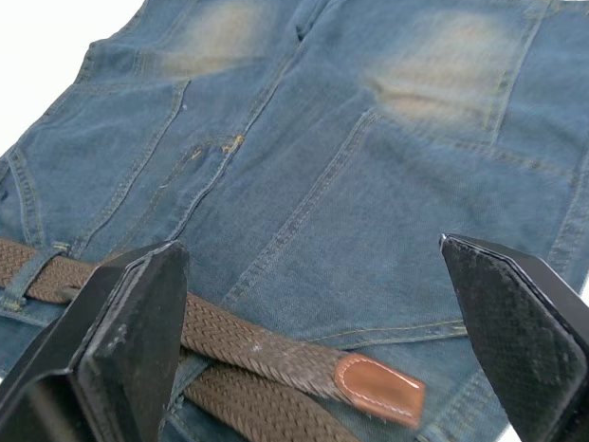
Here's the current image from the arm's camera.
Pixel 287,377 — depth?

17.1 cm

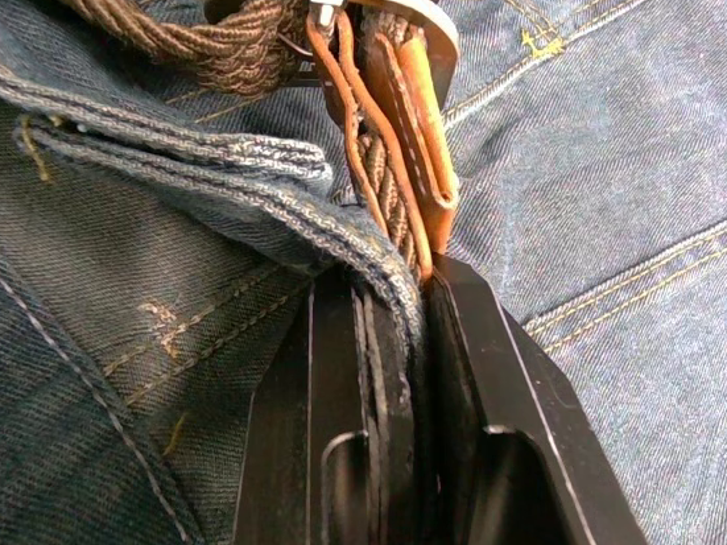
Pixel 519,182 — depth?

15.4 cm

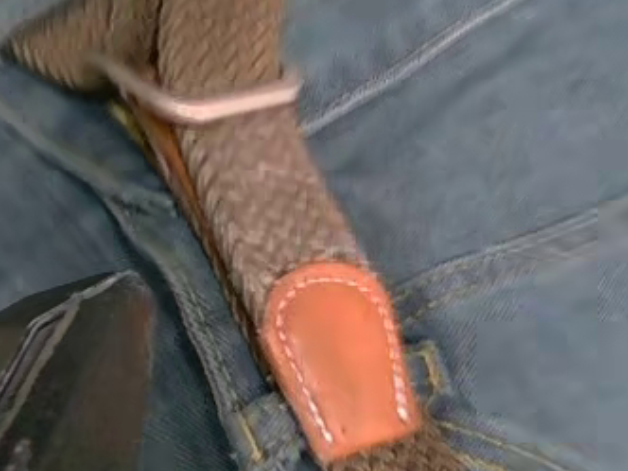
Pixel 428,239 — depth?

19.8 cm

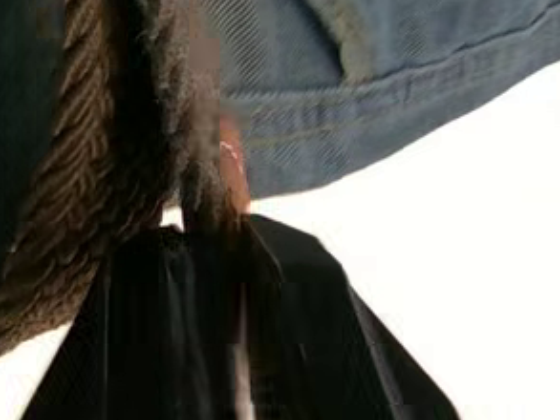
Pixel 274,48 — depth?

17.9 cm

